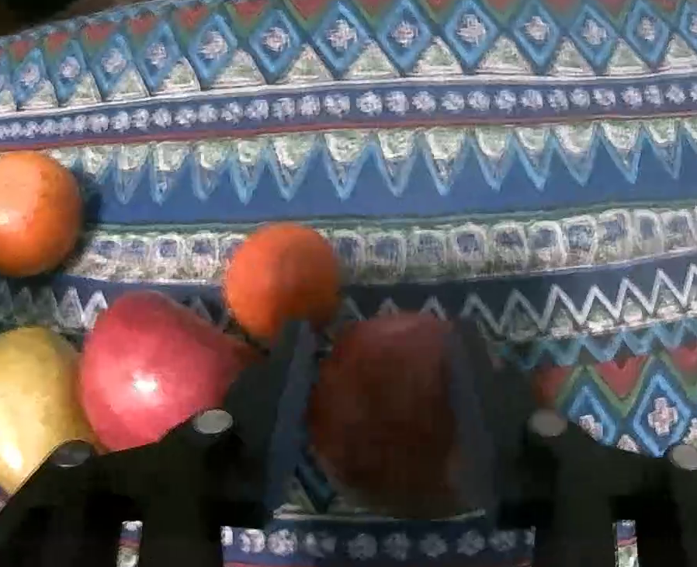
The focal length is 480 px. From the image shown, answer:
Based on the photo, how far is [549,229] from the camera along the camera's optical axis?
20.3 cm

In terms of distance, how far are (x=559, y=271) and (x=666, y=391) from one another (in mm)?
75

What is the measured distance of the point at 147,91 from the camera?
241mm

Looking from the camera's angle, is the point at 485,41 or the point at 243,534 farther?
the point at 485,41

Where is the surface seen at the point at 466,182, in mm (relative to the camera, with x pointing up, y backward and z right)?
(46, -215, 55)

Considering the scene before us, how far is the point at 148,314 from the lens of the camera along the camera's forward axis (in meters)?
0.147

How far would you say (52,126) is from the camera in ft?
0.797

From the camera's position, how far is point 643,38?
0.204m

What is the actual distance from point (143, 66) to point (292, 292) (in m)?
0.176

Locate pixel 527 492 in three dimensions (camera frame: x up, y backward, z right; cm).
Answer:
(-3.4, -6.8, 2.8)

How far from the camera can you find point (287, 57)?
0.232 m

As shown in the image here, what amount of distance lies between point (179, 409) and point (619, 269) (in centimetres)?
18.5

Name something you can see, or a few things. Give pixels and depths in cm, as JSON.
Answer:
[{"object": "pear", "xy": [17, 402], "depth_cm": 14.0}, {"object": "dark red apple", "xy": [385, 411], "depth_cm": 11.7}]

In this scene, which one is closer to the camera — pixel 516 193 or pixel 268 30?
pixel 516 193

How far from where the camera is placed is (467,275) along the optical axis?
0.203 m

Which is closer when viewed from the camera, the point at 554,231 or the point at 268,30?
the point at 554,231

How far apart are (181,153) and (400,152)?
114 millimetres

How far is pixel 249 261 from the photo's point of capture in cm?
17.6
